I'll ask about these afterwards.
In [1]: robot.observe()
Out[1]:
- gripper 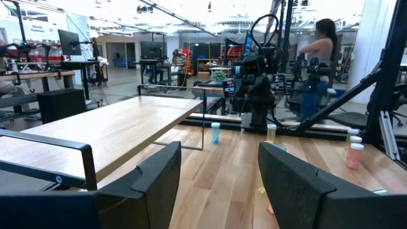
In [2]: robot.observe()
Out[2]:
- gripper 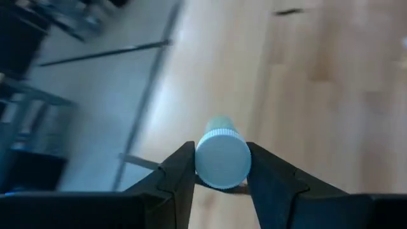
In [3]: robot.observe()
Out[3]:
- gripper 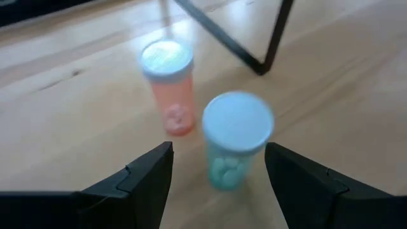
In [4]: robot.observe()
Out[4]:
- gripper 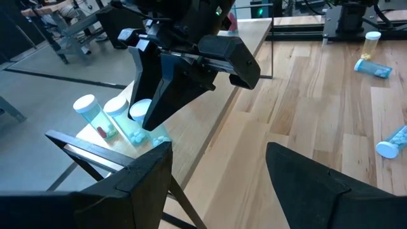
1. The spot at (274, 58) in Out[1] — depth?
64 centimetres, roughly.
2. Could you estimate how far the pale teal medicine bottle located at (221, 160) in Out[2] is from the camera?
About 9 centimetres.
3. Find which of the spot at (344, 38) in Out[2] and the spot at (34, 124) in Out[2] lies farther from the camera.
Looks like the spot at (34, 124) in Out[2].
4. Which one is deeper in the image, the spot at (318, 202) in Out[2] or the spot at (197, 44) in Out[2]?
The spot at (197, 44) in Out[2] lies farther out.
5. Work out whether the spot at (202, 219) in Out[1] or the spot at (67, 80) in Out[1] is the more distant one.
The spot at (67, 80) in Out[1] is the farther one.
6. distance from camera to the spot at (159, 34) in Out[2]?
It's about 221 centimetres away.
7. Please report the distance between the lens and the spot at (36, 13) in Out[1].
Close to 362 centimetres.
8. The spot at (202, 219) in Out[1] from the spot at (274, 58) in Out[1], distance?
Looks like 51 centimetres.
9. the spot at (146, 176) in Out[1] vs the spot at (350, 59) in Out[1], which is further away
The spot at (350, 59) in Out[1], by depth.
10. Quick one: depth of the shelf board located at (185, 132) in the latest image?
26 centimetres, roughly.
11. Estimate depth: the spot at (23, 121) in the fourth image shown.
I'd say 236 centimetres.
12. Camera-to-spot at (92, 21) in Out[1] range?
Estimated at 412 centimetres.
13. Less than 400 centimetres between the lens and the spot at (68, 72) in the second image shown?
Yes.
